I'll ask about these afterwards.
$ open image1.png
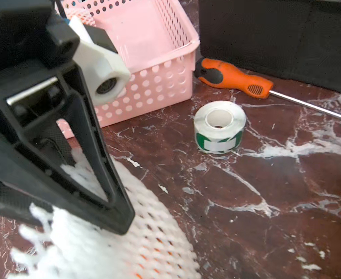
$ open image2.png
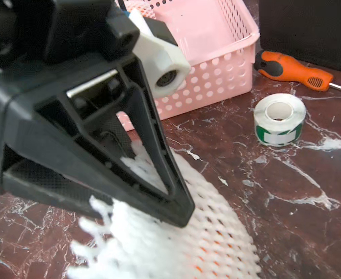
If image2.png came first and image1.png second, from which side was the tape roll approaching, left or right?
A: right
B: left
A
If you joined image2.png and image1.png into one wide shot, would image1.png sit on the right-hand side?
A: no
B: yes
B
